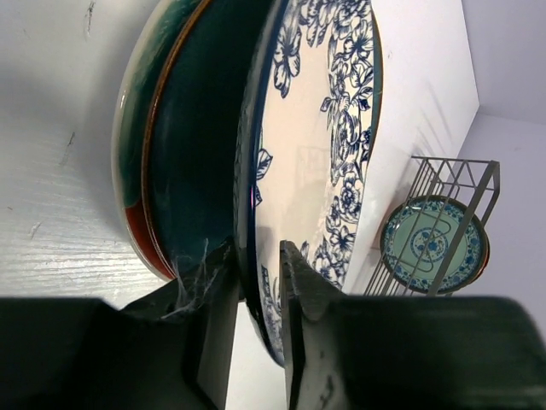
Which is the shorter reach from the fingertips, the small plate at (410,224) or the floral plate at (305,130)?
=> the floral plate
